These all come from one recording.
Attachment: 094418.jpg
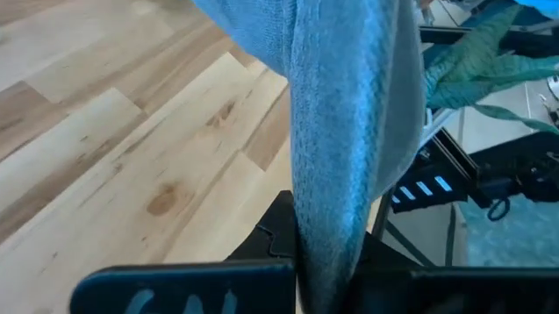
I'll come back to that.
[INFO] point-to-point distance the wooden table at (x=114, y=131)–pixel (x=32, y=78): 7.5 cm
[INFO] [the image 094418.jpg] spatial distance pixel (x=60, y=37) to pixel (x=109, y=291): 32.6 cm
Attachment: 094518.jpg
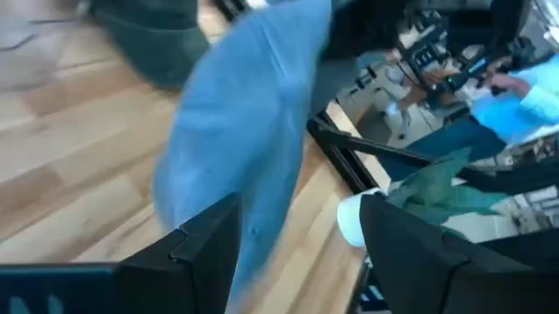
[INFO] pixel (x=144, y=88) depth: 37.4 cm
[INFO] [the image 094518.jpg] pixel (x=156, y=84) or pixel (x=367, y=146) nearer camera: pixel (x=156, y=84)
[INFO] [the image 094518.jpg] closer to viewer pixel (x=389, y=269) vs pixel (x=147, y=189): pixel (x=389, y=269)
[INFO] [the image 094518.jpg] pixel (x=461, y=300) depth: 5.6 cm
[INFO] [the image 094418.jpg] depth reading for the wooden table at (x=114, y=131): 26.7 cm
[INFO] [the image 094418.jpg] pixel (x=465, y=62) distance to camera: 39.1 cm
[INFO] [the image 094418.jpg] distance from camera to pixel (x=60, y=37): 26.9 cm
